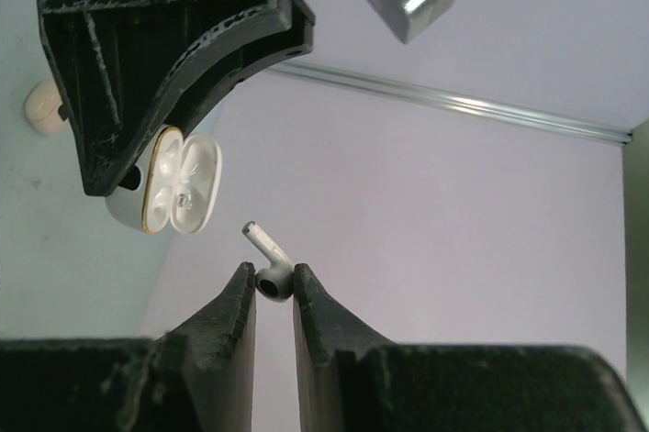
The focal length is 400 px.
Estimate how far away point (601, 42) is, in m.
0.689
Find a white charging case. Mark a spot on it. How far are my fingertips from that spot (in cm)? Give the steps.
Where the fingertips would meet: at (274, 268), depth ≈ 14.9 cm
White charging case: at (162, 194), depth ≈ 19.0 cm
Forward = object depth − fingertip depth = 19.0 − 14.9 = 4.1 cm
Right of the fingertips ≈ -5.4 cm
Down from the fingertips ≈ -3.0 cm
Total distance = √(forward² + right² + down²) = √(4.1² + (-5.4)² + (-3.0)²) = 7.4 cm
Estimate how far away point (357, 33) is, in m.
0.838
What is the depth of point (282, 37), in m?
0.177
